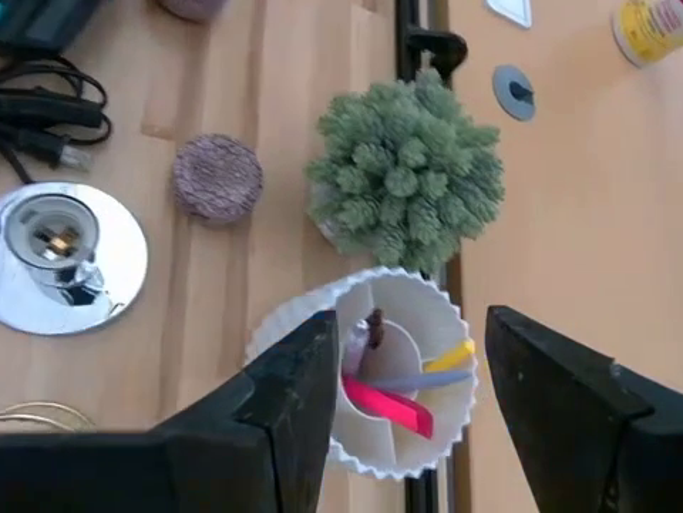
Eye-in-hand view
(1) Would the calculator survive a crop that discards the right half of the image?
Solution: yes
(2) If the calculator must end up exactly halfway across the photo, which way does it travel, right or left?
Solution: right
